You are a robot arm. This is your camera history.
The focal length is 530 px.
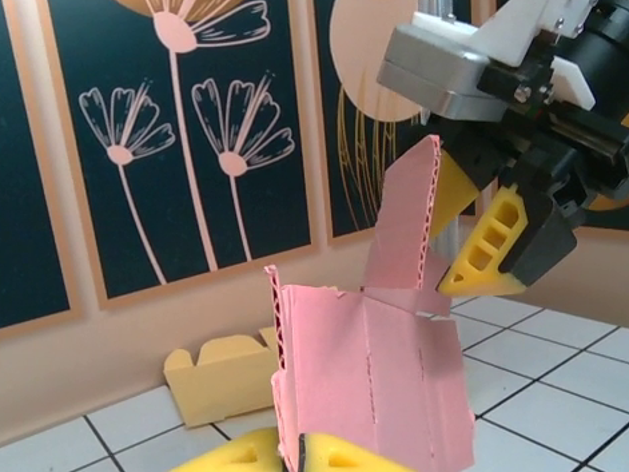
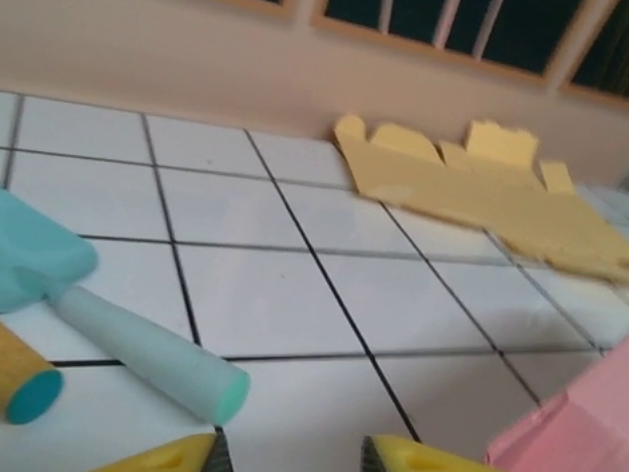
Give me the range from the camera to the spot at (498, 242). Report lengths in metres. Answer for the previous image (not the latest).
0.248
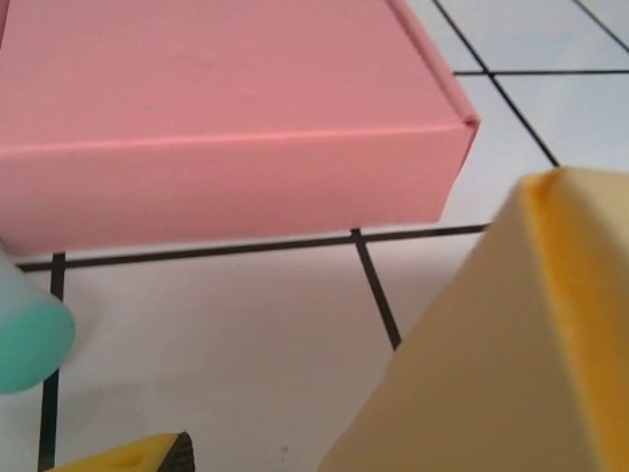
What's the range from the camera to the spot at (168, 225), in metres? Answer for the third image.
0.167
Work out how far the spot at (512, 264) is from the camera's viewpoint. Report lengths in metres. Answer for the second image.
0.466
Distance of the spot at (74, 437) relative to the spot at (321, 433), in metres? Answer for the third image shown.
0.064
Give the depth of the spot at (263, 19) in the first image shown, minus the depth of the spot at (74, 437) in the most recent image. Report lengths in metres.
0.575
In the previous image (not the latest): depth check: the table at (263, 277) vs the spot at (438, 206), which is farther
spot at (438, 206)
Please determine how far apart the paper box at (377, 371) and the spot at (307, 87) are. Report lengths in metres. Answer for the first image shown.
0.657
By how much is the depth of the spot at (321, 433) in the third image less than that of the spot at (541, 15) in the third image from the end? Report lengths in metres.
0.043
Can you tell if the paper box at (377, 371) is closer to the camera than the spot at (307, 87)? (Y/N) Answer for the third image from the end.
Y.
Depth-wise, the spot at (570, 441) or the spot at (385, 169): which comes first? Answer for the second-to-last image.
spot at (570, 441)
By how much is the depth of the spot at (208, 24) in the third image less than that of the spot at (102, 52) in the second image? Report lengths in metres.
0.290
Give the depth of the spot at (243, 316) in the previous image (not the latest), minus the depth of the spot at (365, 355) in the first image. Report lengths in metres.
0.151
